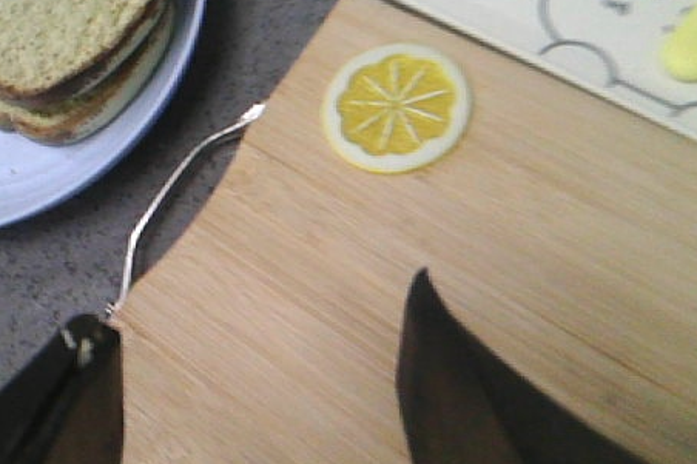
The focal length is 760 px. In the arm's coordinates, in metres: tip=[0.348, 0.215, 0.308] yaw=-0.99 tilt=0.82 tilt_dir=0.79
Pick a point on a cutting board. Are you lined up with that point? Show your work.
Cutting board: pixel (572, 232)
Spot straight below the gripper: (369, 447)
Offset right in the picture ≈ 0.080 m
Offset up in the picture ≈ 0.071 m
Picture right, in the arm's axes = (cos(yaw), sin(yaw)) = (cos(-0.99), sin(-0.99)) = (0.549, -0.836)
Picture up, in the arm's axes = (-sin(yaw), cos(yaw)) = (0.836, 0.549)
Move = offset right · picture right + offset up · picture up = 0.080 · (0.549, -0.836) + 0.071 · (0.836, 0.549) = (0.103, -0.028) m
New position = tip + move = (0.348, 0.215) + (0.103, -0.028) = (0.451, 0.187) m
Length of the move = √(0.103² + (-0.028)²) = 0.107 m
Lined up (within 0.02 m)? 0.107 ≥ 0.02, so no
